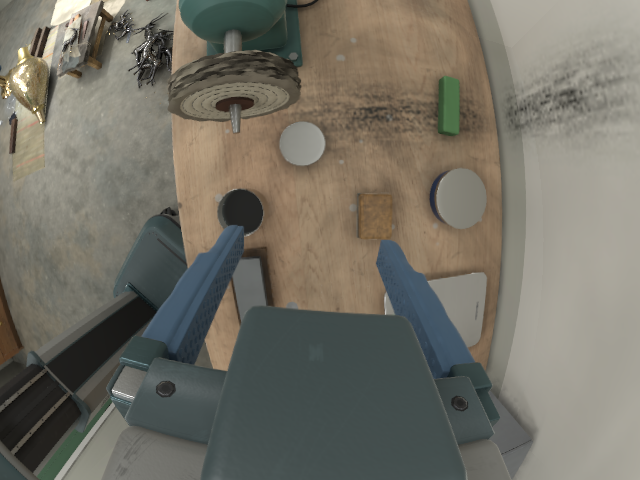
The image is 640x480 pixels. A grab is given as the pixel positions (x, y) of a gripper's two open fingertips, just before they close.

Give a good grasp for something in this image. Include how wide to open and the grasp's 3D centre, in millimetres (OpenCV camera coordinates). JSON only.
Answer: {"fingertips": [[429, 104], [462, 105]], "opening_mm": 73, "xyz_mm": [231, -247, 444]}

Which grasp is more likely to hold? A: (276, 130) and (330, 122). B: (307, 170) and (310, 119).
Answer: B

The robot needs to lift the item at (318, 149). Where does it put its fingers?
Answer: [[275, 145], [329, 142]]

